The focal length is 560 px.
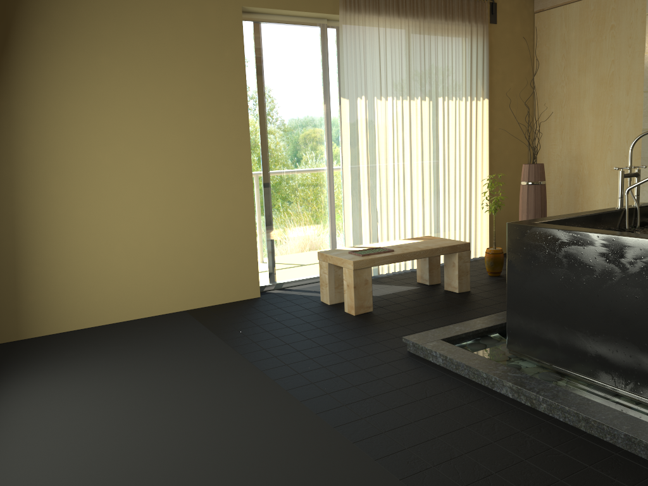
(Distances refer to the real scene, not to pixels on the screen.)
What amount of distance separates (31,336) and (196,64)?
227 centimetres

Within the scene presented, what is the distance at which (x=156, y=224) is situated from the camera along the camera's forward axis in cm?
419

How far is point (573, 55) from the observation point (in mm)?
5560

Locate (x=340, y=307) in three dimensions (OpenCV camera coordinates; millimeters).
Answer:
(127, 555, 4239)

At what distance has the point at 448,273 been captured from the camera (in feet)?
15.0

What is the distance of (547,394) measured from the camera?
8.02 feet

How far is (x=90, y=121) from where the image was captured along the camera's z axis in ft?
12.8

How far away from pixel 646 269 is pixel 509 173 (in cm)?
373

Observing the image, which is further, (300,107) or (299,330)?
(300,107)

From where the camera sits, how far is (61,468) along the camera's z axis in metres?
2.18

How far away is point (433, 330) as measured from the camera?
338 centimetres

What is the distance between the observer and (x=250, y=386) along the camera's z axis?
288cm

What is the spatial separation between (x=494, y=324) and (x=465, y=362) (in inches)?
25.9

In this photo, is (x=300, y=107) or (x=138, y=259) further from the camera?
(x=300, y=107)

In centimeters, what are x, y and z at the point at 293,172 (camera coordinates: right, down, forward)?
(-27, -54, 489)

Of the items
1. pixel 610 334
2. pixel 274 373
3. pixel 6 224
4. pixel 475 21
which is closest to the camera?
pixel 610 334

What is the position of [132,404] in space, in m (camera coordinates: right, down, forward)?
(-0.93, 0.83, 2.73)

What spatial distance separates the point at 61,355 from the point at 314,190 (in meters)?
2.47

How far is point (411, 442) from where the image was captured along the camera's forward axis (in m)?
2.25

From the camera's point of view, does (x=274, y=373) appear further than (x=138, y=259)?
No

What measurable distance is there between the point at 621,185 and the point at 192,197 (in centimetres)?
295

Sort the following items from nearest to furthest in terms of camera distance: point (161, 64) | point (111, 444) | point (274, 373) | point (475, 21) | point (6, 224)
point (111, 444), point (274, 373), point (6, 224), point (161, 64), point (475, 21)

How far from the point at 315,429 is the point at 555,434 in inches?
38.6
